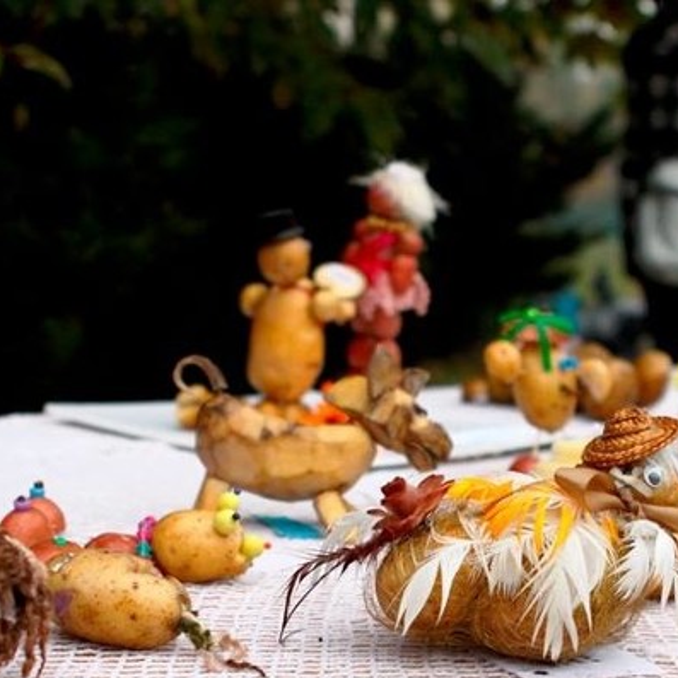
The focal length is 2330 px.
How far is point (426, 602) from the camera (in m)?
1.03
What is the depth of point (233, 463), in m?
1.24
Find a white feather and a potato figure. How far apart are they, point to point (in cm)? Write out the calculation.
White feather: pixel (567, 586), depth ≈ 101.7 cm
Potato figure: pixel (116, 600), depth ≈ 104.2 cm
Gap across the image ≈ 20.1 cm
Depth gap = 104.2 − 101.7 = 2.5 cm
Distance = √(gap across the image² + depth gap²) = √(20.1² + 2.5²) = 20.3 cm
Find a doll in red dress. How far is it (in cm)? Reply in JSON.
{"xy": [390, 258], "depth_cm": 164.9}
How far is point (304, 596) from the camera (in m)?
1.09
